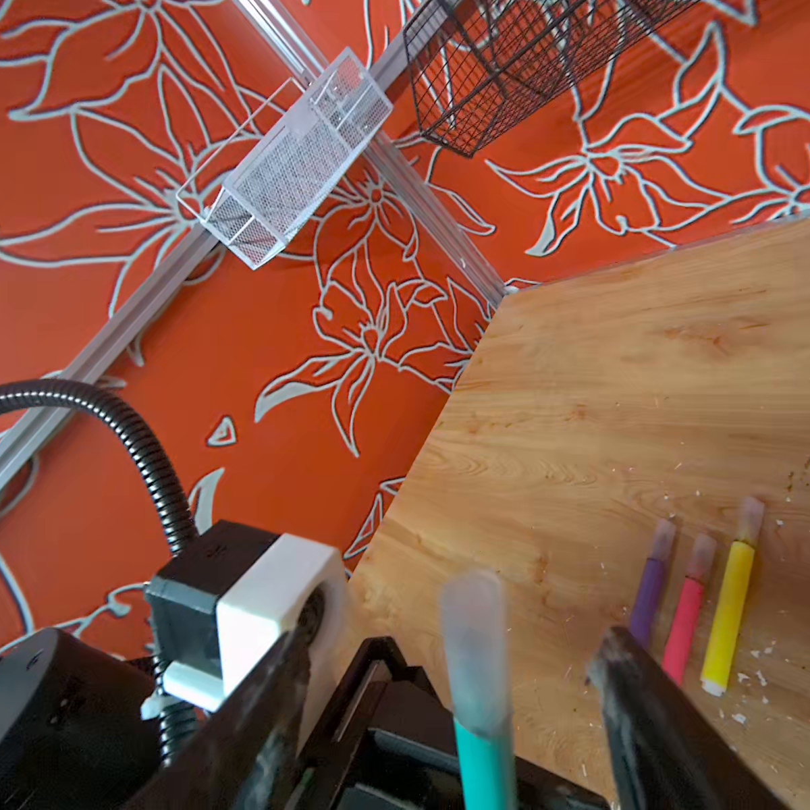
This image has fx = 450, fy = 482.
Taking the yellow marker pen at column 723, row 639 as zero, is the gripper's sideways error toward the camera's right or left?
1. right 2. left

2. left

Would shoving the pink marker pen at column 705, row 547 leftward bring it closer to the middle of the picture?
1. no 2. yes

2. yes

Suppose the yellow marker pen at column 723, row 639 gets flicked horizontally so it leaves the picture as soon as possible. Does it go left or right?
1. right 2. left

1. right

